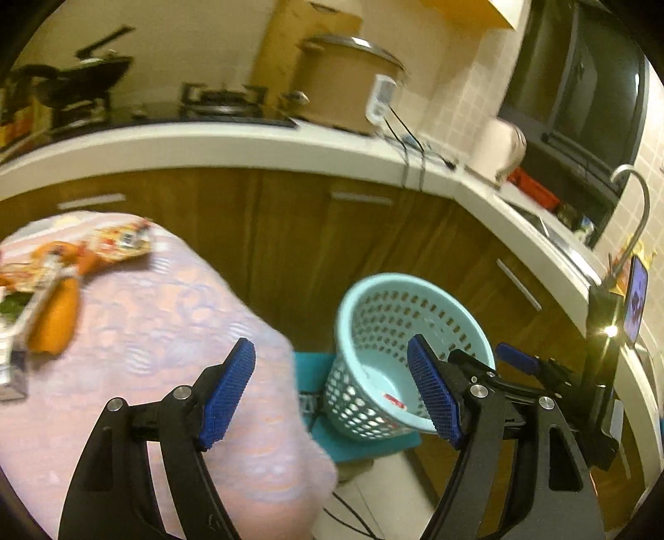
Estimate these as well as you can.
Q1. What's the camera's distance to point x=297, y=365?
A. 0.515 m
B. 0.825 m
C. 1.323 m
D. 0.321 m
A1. A

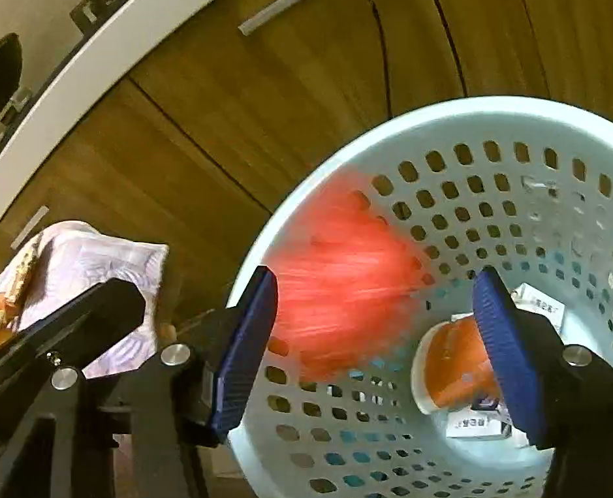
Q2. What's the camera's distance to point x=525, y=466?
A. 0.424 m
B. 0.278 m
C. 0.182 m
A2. B

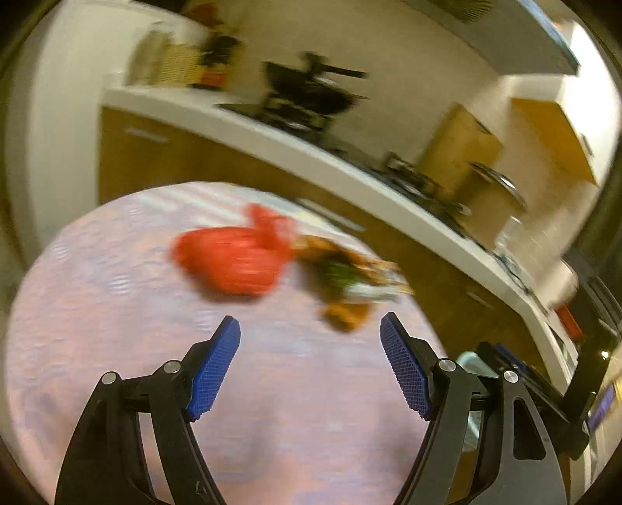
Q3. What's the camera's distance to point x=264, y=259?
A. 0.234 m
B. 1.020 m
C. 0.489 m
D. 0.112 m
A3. A

